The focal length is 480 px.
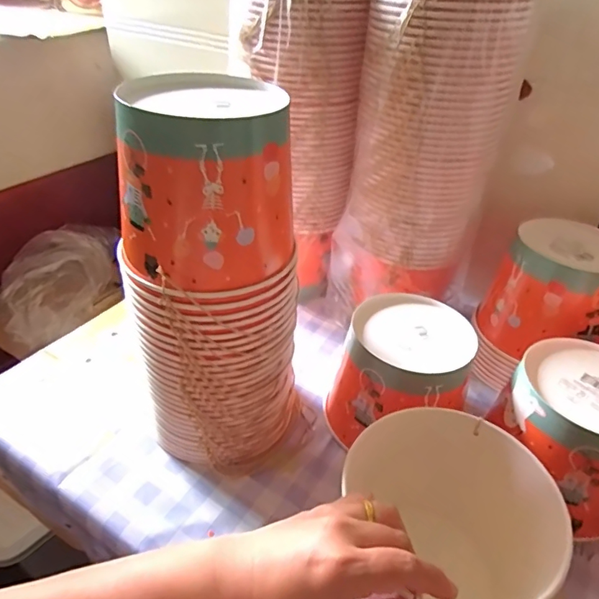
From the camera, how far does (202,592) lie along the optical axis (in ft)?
0.93

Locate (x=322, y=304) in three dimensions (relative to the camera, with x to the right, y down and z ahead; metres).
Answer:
(0.036, 0.007, 0.764)

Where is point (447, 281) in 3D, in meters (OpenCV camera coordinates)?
(0.199, -0.025, 0.647)

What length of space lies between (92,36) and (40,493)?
0.95 meters

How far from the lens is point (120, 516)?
46.8 cm

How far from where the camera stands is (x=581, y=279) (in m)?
0.55

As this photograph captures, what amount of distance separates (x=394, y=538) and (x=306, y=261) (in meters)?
0.47

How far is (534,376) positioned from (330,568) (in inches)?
12.09

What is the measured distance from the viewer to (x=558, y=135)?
0.99 meters

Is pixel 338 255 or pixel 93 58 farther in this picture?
pixel 93 58

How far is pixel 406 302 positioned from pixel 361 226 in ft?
0.38

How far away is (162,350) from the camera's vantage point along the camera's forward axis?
0.42 meters

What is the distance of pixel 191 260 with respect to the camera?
14.57 inches

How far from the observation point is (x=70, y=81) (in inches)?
41.63

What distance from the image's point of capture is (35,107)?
1.03 metres

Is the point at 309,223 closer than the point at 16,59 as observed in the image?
Yes

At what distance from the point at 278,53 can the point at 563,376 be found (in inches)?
18.15

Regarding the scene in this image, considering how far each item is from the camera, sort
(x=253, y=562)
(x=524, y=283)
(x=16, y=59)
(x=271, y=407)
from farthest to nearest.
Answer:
1. (x=16, y=59)
2. (x=524, y=283)
3. (x=271, y=407)
4. (x=253, y=562)

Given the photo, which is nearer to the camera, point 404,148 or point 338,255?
point 404,148

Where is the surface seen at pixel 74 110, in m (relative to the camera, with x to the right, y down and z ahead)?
(-0.522, -0.437, 1.110)

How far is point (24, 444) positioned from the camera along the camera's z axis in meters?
0.62

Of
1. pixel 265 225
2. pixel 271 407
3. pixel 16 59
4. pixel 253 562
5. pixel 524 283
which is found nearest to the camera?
pixel 253 562

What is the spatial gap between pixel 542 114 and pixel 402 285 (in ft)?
2.09
